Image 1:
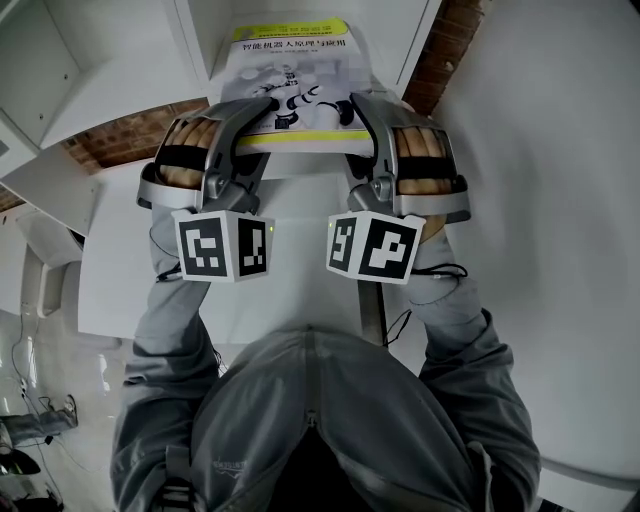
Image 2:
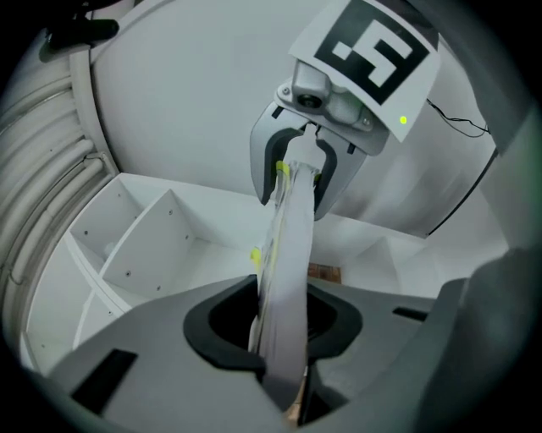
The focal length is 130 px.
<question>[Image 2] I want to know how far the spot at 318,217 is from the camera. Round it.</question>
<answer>about 14 cm</answer>
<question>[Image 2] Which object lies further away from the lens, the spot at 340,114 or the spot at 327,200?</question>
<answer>the spot at 327,200</answer>
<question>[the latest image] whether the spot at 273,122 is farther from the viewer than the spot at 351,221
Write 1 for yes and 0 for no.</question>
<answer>0</answer>
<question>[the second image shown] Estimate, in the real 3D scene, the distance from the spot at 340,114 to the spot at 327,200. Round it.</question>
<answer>about 8 cm</answer>
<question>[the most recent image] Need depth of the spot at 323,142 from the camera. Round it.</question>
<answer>about 10 cm</answer>
